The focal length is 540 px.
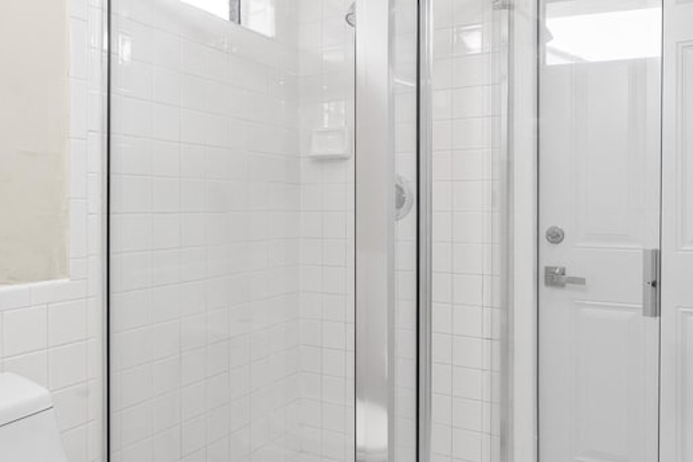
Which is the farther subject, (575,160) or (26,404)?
(575,160)

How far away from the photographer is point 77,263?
4.33 ft

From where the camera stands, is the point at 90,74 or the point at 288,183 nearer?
the point at 288,183

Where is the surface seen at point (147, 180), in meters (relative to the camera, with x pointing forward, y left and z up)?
(1.32, 0.49, 0.12)

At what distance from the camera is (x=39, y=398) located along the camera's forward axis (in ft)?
3.55

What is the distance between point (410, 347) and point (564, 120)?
66 centimetres

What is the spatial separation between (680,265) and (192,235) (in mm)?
1071

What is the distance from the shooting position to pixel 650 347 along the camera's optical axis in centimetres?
117

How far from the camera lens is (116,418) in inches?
53.6

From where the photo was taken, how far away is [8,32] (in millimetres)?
1171

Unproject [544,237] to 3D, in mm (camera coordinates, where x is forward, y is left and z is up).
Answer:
(1344, -495, -15)

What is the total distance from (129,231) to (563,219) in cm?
107

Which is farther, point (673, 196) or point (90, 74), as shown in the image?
point (90, 74)

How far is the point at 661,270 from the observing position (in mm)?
1150

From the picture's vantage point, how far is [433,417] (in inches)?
47.0

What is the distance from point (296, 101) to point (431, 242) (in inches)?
16.0

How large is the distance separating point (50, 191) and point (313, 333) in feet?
2.32

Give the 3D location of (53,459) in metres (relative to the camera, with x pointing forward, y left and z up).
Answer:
(1.09, 0.60, -0.47)

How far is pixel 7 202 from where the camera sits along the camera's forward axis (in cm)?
117

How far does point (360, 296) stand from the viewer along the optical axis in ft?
3.36

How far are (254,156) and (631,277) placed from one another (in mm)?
872
